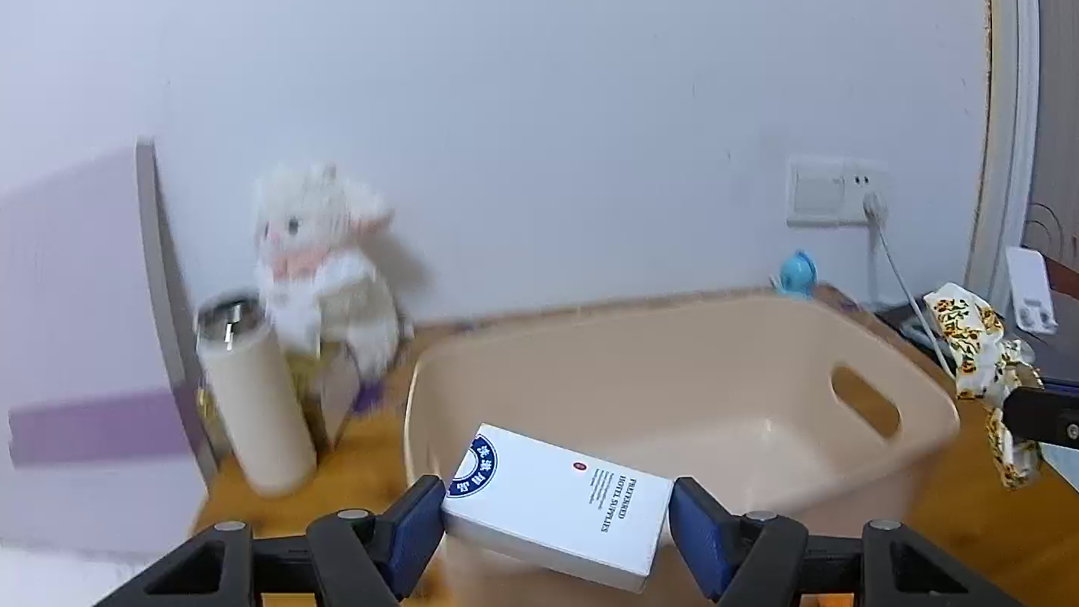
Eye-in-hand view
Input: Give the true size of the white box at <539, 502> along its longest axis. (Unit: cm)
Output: 5.5 cm.
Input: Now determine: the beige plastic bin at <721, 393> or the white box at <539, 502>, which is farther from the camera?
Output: The beige plastic bin.
